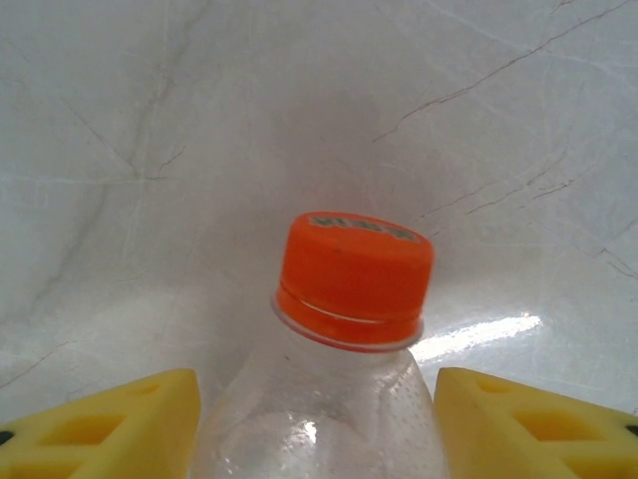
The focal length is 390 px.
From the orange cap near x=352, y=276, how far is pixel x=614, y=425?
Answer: 51 millimetres
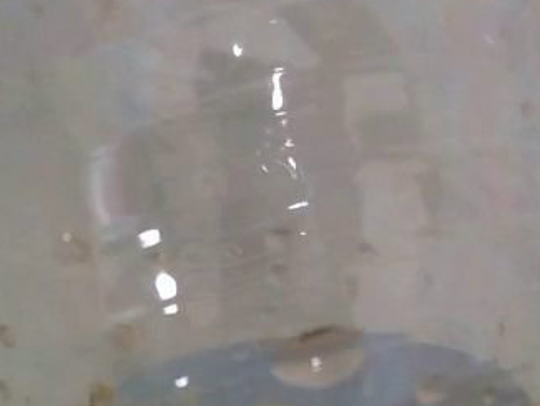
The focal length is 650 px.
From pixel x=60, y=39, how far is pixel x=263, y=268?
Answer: 103 millimetres
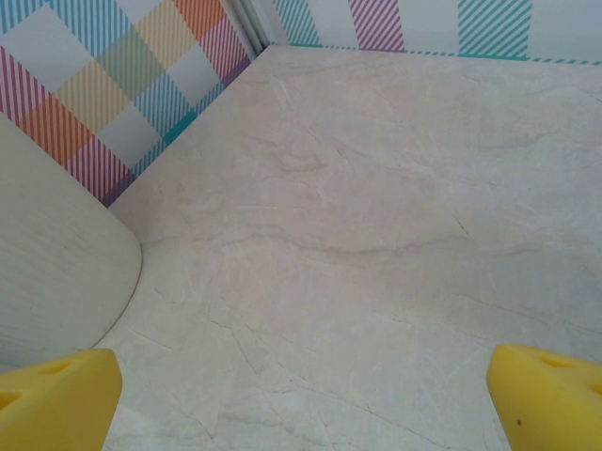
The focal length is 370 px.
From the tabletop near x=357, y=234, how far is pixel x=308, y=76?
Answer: 345 millimetres
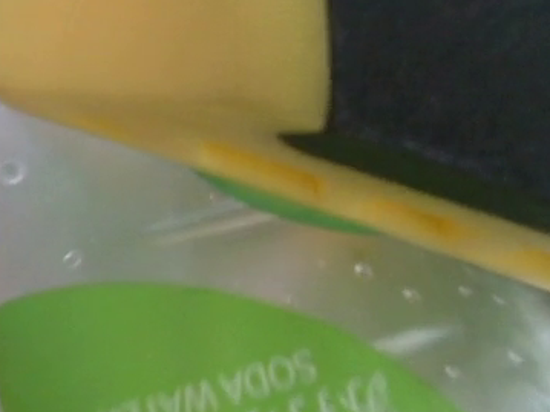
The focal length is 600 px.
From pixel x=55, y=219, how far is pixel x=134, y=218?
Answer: 8 millimetres
